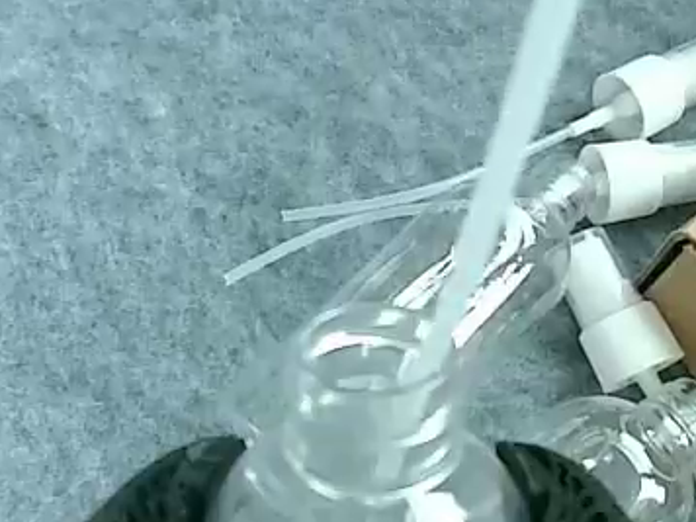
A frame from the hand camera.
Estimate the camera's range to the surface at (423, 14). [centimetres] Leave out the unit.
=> 28.2
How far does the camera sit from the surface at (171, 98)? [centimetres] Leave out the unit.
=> 26.5
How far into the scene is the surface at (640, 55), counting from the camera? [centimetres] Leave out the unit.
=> 27.9
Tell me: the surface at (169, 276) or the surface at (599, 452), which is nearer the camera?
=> surface at (599, 452)
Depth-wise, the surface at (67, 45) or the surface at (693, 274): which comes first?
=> surface at (693, 274)
